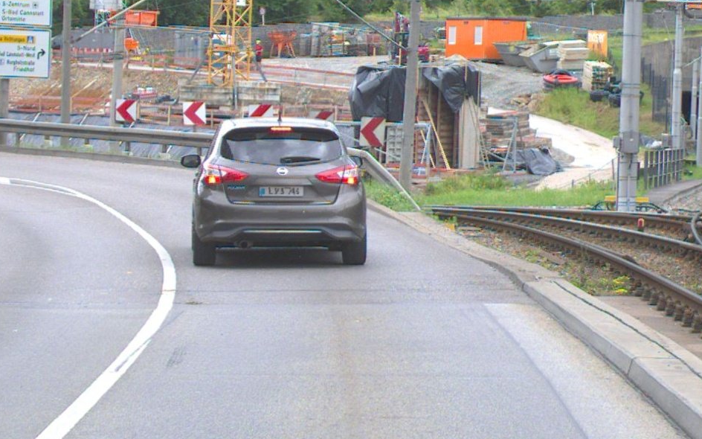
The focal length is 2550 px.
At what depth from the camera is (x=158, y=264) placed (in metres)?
26.3

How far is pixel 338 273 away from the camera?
2478 cm

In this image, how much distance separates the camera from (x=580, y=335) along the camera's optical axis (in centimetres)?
1829

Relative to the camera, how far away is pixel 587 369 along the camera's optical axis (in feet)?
51.7

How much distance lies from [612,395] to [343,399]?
1.53 metres

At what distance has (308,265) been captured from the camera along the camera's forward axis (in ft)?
85.5

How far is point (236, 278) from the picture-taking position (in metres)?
23.8

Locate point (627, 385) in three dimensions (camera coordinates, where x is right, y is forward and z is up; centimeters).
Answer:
(161, 1483, -96)

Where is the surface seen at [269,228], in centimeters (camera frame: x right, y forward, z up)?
(-79, 2484, -8)

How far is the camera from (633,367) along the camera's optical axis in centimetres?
1583

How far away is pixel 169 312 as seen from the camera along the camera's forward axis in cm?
2014

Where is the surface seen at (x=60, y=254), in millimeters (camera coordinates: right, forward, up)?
(-3150, 27779, -376)

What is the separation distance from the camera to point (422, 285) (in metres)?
23.0
